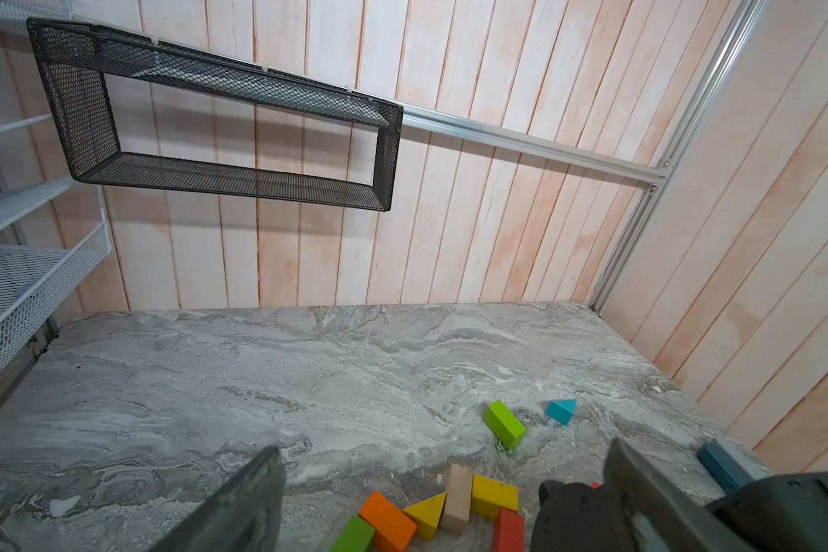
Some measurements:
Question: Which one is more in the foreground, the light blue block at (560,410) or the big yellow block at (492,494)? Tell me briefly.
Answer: I'd say the big yellow block.

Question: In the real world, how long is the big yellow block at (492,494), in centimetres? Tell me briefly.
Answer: Roughly 5.7 cm.

